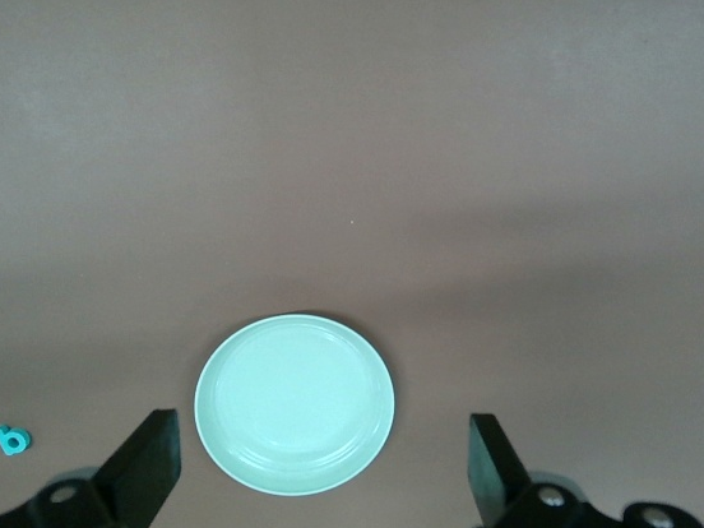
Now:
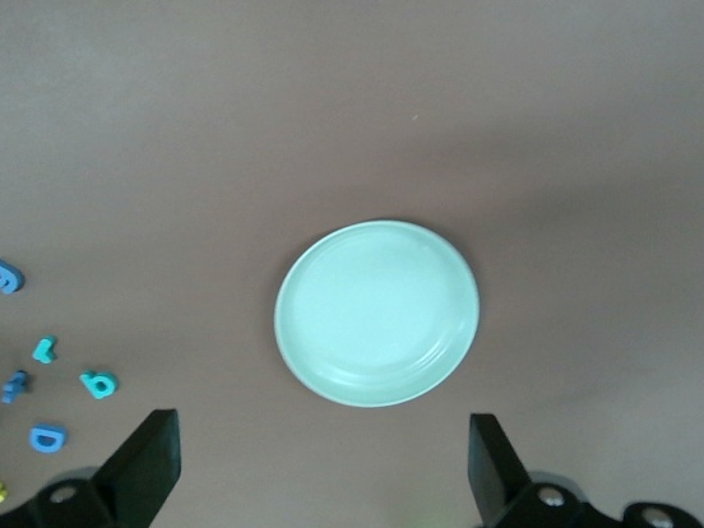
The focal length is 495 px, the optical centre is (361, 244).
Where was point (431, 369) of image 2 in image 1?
[345, 463]
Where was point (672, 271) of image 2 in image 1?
[587, 392]
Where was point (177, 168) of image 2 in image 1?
[123, 242]
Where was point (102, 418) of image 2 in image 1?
[8, 477]
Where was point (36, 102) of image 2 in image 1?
[0, 167]
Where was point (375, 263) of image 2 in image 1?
[300, 352]
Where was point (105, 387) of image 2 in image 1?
[17, 443]
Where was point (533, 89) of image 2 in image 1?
[462, 210]
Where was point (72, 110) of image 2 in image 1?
[32, 177]
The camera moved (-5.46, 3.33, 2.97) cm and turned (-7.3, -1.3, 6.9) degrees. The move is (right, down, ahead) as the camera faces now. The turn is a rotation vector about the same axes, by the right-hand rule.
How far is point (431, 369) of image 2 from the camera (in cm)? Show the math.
In image 1: (345, 463)
Lens distortion: small
With the camera's turn undone = (345, 463) rotated by (7.3, 1.3, -6.9) degrees = (378, 391)
Shift in x = 378 - 431 = -53 px
Pixels from centre = 378 - 361 = 17 px
Depth = (focal length * move right - pixels from centre * move ahead) / shift = (495 * (-5.46) - 17 * 2.97) / (-53) = (-2702.7 - 50.49) / (-53) = -2753.19 / (-53) = 51.9 cm
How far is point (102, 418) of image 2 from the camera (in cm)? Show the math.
In image 1: (8, 477)
Lens distortion: small
With the camera's turn undone = (8, 477) rotated by (7.3, 1.3, -6.9) degrees = (67, 438)
Shift in x = 67 - 102 = -35 px
Pixels from centre = 67 - 361 = -294 px
Depth = (focal length * move right - pixels from centre * move ahead) / shift = (495 * (-5.46) - (-294) * 2.97) / (-35) = (-2702.7 - (-873.18)) / (-35) = -1829.52 / (-35) = 52.3 cm
